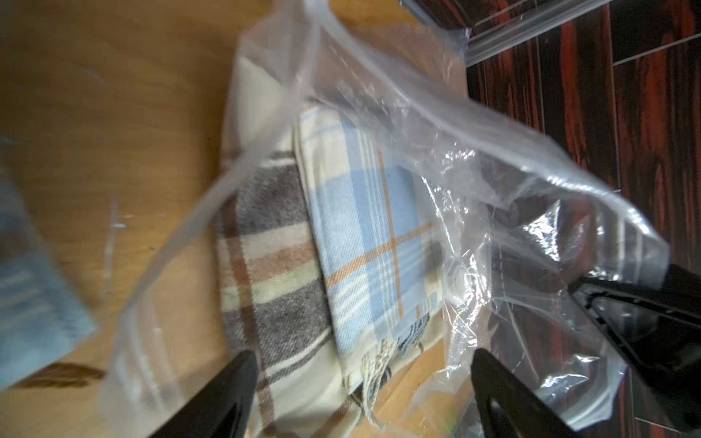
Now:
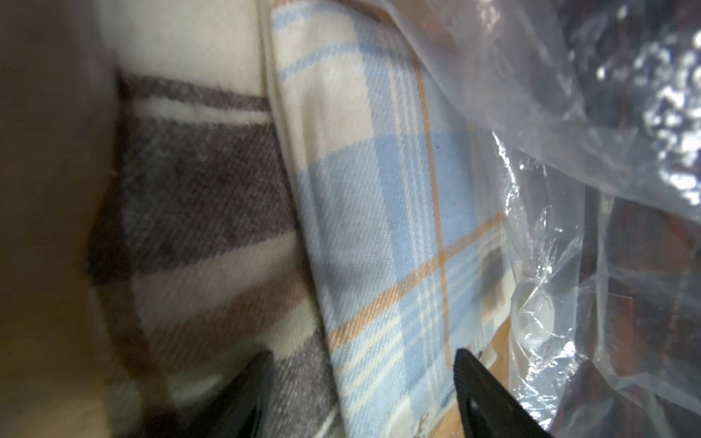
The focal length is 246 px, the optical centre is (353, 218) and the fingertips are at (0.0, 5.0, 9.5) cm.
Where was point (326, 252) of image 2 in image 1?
[324, 232]
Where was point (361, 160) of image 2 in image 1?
[343, 183]
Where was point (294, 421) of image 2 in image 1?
[307, 322]
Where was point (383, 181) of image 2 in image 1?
[355, 195]
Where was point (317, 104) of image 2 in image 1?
[320, 155]
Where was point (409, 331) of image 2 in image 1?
[372, 284]
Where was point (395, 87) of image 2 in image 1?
[361, 144]
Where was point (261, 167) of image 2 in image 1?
[291, 187]
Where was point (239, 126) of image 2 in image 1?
[281, 166]
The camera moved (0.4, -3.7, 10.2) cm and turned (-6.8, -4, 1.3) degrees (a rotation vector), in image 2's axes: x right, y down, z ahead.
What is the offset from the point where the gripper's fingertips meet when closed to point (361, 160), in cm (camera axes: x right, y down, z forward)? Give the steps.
In image 1: (343, 183)
Lens distortion: small, but non-square pixels can throw off triangulation
Depth ≈ 10.6 cm
Right of the camera = (x - centre x) * depth / focal length = (361 - 353) * 10.6 / 246 = 0.3 cm
Down from the camera = (y - centre y) * depth / focal length = (160 - 218) * 10.6 / 246 = -2.5 cm
From the fingertips = (right, down, depth) - fingertips = (0.3, -2.5, 10.6) - (0.0, 5.0, 9.5) = (0.3, -7.5, 1.1) cm
Between the fingers? no
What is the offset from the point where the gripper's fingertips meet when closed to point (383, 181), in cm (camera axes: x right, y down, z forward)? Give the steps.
In image 1: (355, 195)
Lens distortion: small, but non-square pixels can throw off triangulation
Depth ≈ 11.5 cm
Right of the camera = (x - centre x) * depth / focal length = (383 - 353) * 11.5 / 246 = 1.4 cm
Down from the camera = (y - centre y) * depth / focal length = (181 - 218) * 11.5 / 246 = -1.7 cm
From the fingertips = (right, down, depth) - fingertips = (1.4, -1.7, 11.5) - (0.0, 5.0, 9.5) = (1.4, -6.7, 2.0) cm
Between the fingers? no
